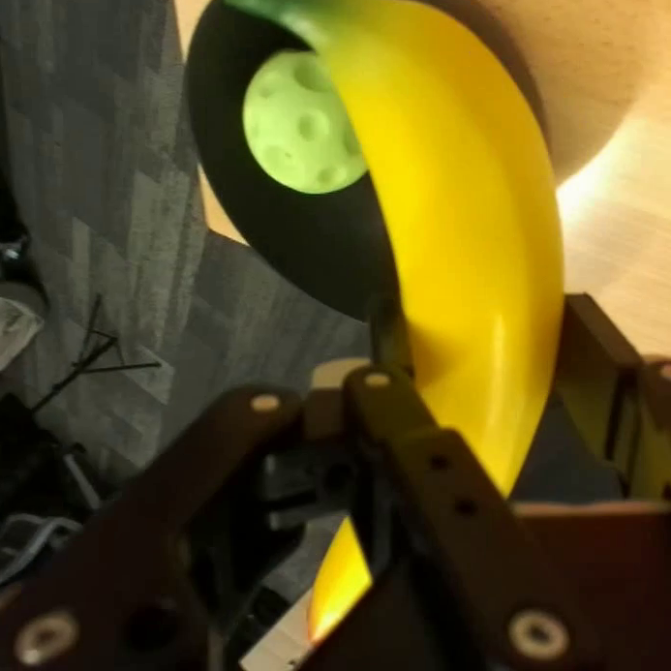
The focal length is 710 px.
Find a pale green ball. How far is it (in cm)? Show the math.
Pixel: (300, 128)
Opposite edges: (269, 58), (323, 194)
Apparent size = sqrt((323 - 269)^2 + (194 - 58)^2) = 146 px
Physical size: about 6.4 cm
Depth = focal length * physical size / apparent size = 710 * 6.4 / 146 = 31.1 cm
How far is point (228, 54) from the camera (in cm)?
31.3
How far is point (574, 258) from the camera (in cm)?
34.7
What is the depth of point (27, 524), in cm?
348.6
